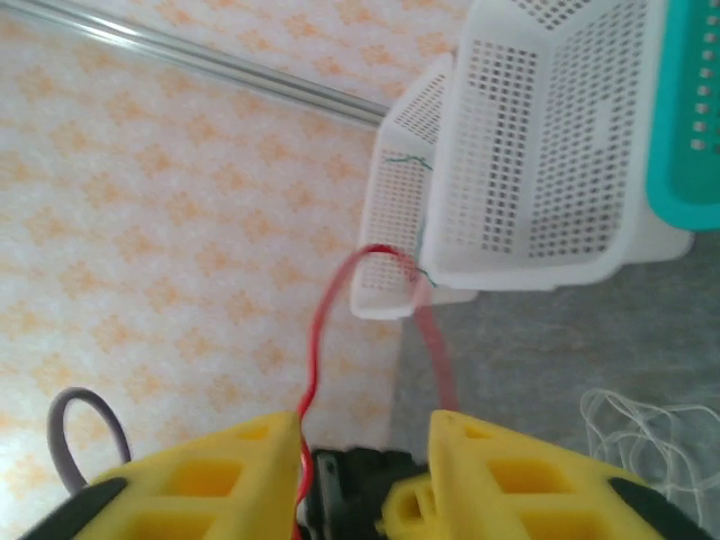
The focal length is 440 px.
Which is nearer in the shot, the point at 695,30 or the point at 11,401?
the point at 695,30

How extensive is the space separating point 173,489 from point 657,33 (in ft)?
1.09

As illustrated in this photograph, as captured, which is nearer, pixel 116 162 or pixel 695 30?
pixel 695 30

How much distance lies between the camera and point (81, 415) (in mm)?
646

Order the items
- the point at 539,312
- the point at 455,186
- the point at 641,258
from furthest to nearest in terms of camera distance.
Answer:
the point at 455,186 → the point at 539,312 → the point at 641,258

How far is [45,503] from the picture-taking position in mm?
620

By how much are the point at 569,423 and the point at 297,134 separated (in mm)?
640

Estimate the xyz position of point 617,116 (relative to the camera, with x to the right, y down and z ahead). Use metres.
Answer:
(0.234, -0.139, 0.404)

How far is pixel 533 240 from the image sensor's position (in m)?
0.48

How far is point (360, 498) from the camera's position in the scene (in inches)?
7.48

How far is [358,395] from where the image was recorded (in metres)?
0.79

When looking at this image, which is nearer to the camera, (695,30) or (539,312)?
(695,30)

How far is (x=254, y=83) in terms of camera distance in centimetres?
76.8

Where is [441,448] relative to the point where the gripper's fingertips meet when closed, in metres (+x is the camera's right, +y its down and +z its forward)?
(0.013, -0.003, -0.017)

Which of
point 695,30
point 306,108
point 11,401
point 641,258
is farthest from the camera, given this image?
point 306,108

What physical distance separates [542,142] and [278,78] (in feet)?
1.60

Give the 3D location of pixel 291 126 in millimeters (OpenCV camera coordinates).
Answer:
(-133, -256, 803)

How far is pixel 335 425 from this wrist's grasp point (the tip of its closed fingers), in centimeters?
72.2

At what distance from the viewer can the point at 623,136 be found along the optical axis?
1.288ft

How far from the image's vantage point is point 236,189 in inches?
29.86

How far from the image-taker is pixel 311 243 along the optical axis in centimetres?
79.3

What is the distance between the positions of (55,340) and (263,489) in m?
0.74

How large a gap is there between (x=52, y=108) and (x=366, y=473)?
0.75 m

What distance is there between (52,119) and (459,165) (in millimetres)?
627

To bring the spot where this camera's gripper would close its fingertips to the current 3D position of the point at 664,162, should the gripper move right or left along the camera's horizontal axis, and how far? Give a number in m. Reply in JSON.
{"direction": "right", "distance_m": 0.166}

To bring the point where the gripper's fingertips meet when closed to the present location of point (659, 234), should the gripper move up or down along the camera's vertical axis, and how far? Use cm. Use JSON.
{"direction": "up", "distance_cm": 5.7}

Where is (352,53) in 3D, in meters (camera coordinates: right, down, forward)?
(-0.019, -0.339, 0.696)
